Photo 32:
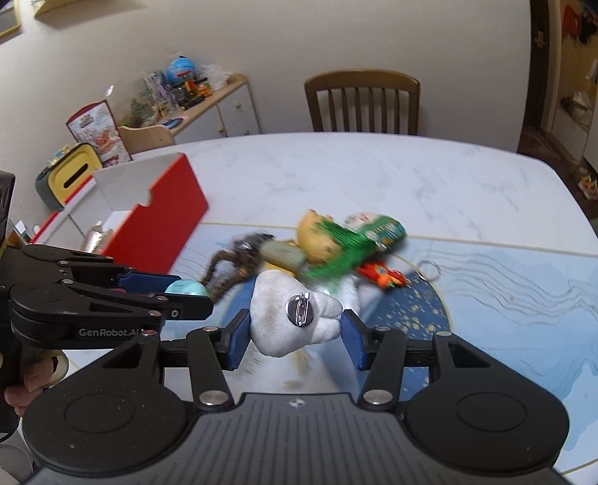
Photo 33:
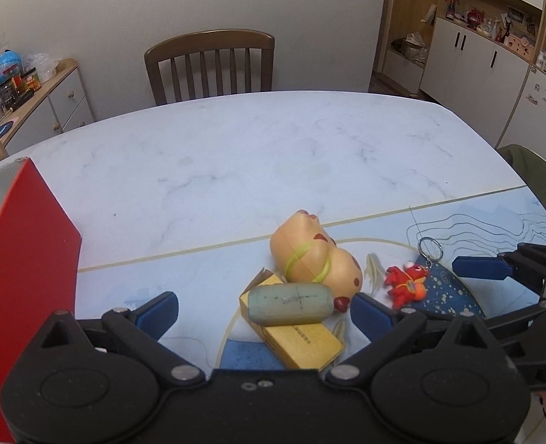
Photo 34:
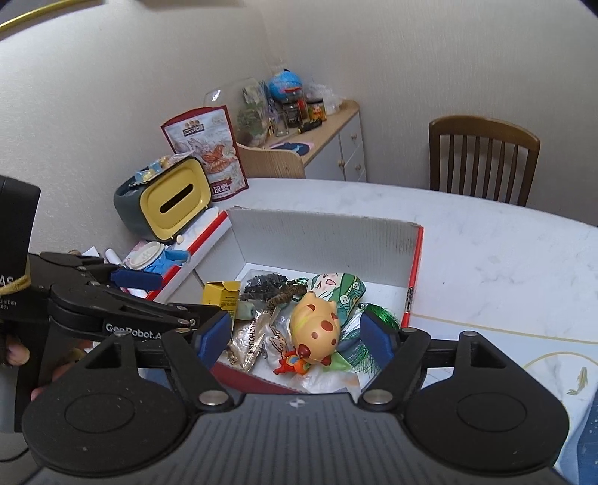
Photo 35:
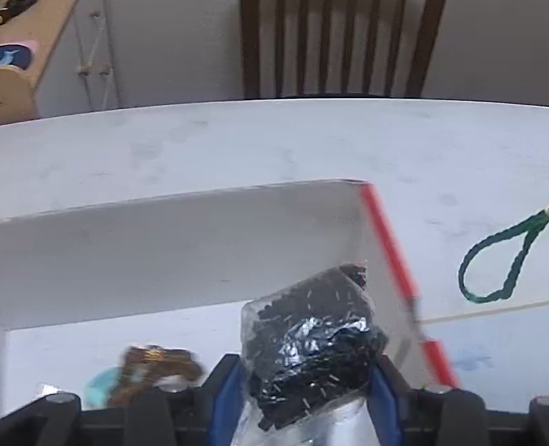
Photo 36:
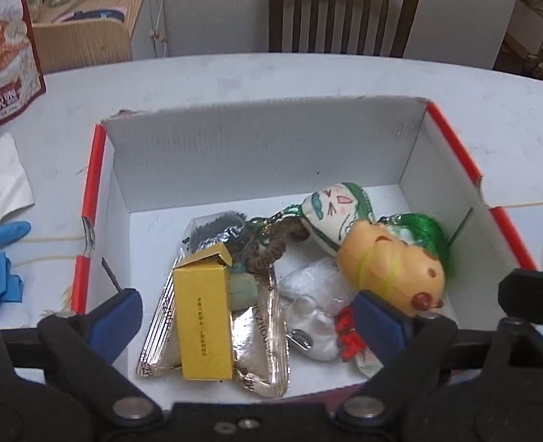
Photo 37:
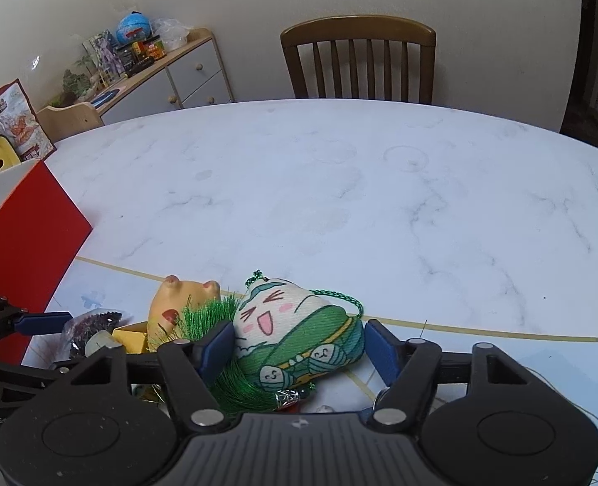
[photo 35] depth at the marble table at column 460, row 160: 52cm
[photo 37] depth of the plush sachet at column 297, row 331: 15cm
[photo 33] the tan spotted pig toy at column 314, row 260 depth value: 17cm
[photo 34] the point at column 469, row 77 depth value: 75cm
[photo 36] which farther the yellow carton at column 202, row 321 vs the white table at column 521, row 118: The white table
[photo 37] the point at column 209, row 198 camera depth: 29cm
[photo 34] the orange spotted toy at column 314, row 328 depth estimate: 23cm
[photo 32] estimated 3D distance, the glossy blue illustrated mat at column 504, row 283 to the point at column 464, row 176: 22cm
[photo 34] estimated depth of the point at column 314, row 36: 89cm
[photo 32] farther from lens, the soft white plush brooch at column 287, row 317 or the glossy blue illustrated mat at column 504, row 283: The glossy blue illustrated mat
